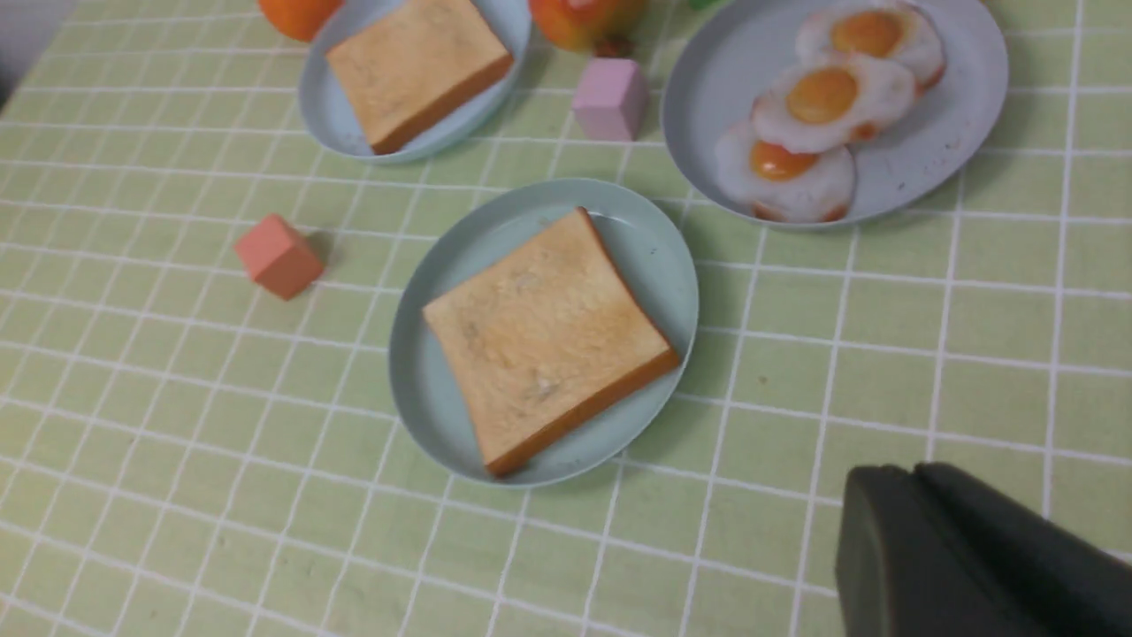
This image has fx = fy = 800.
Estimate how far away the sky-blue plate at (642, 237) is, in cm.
44.9
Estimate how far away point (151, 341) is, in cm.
56.9
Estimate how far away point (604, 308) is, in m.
0.43
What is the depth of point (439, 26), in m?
0.58
